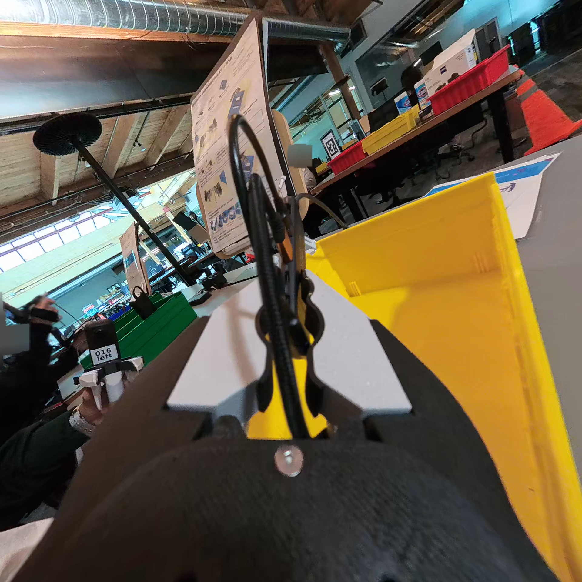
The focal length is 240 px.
What is the depth value of the slim black USB hub at (294, 239)? Answer in a sentence. -> Its depth is about 13.1 cm.
From this vantage point, how far off is the yellow bin at (441, 252)? Answer in a sentence. -> It's 28.0 cm away.
How far is the point at (123, 112) beyond the point at (422, 385) as seen from the camera? Tell me briefly. -> About 358.6 cm.
